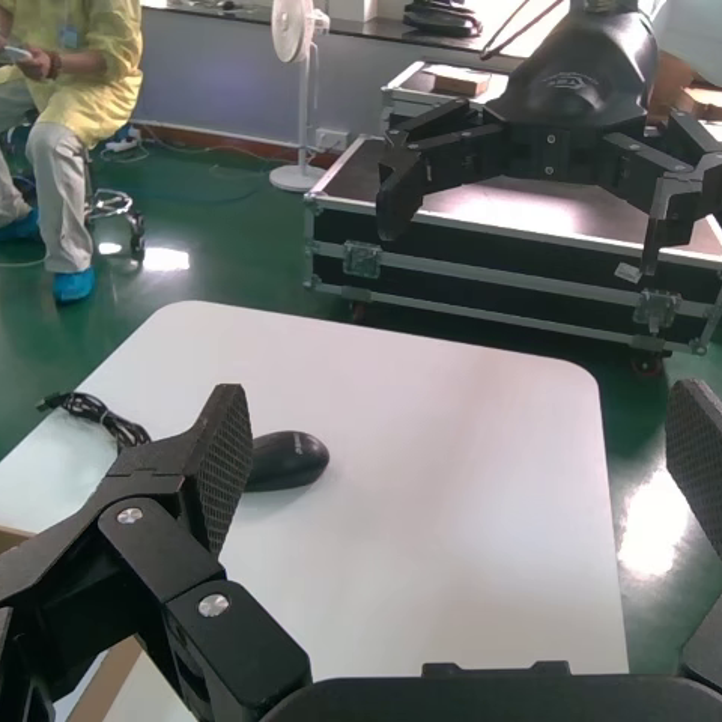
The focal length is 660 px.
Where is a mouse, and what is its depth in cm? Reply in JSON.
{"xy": [292, 455], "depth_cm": 62.2}
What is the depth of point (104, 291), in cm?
230.0
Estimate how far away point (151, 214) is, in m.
2.85
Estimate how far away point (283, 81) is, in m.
3.30
